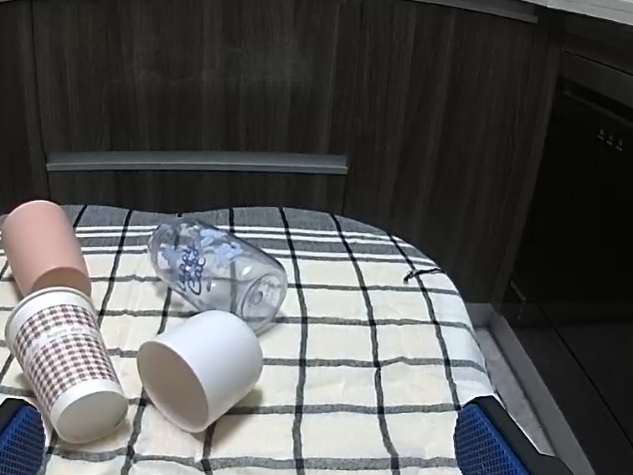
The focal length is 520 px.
Prompt: I'm trying to figure out the layout here. Is the pink cup @ [45, 252] on the left or the right of the white cup @ [200, 369] in the photo?
Response: left

Prompt: Is the white cup @ [200, 369] too wide to fit between gripper fingers that open to 1.6 inches? Yes or no?
Response: yes

Prompt: The white cup @ [200, 369] doesn't move. Which way, right or left, does the patterned paper cup @ [66, 361] need to travel in the image to reach it?
Response: right

Prompt: Picture-wise, does getting the patterned paper cup @ [66, 361] to the pink cup @ [45, 252] require moving it down or up?
Response: up

Prompt: Does the pink cup @ [45, 252] need to move down or up in the image so that it reaches the white cup @ [200, 369]?
Response: down

